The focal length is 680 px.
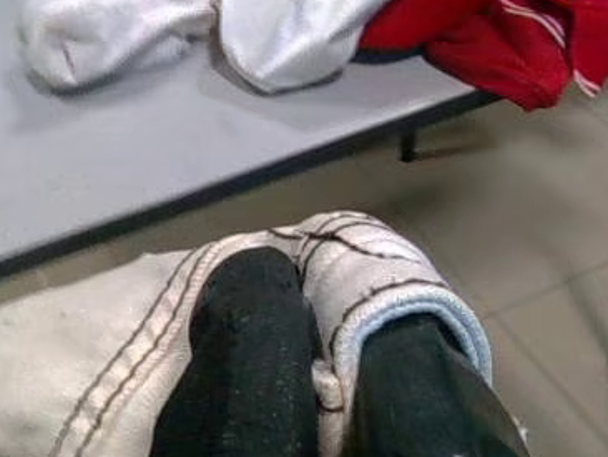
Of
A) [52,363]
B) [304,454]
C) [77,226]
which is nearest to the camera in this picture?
[304,454]

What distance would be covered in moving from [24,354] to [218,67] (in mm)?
356

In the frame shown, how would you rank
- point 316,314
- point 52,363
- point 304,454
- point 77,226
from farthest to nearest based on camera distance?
point 77,226
point 52,363
point 316,314
point 304,454

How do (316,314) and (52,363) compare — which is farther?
(52,363)

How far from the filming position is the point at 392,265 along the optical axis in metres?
0.08

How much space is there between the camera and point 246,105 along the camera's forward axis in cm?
41.3

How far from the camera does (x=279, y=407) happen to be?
0.06 metres

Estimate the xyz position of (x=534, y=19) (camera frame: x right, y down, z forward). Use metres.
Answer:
(0.144, -0.132, 0.436)

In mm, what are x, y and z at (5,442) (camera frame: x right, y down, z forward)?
(-47, 34, 104)

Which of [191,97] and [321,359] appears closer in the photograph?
[321,359]

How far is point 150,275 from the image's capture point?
4.79 inches

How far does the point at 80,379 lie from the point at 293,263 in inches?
1.56

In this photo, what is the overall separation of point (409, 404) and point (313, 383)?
0.01 meters

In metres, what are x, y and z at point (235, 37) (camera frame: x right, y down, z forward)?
(-0.043, -0.118, 0.415)

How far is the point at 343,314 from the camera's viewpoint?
0.08 m

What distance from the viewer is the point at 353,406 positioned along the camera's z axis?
2.75 inches

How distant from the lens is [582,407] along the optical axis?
1.04m

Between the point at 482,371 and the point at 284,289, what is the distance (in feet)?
0.08

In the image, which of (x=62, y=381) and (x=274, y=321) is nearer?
(x=274, y=321)

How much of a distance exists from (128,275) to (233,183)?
25.0 cm

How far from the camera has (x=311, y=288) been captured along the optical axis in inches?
3.51

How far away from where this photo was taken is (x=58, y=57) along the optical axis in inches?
16.13
